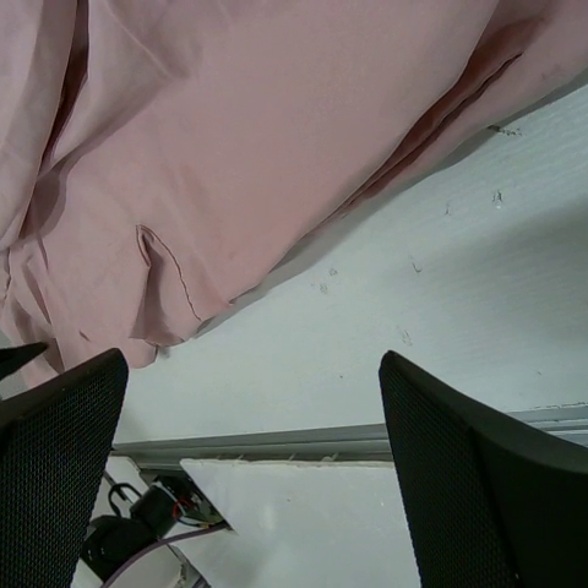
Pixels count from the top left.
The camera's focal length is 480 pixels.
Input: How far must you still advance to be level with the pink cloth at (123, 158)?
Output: 18.5 centimetres
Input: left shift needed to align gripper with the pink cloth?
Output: yes
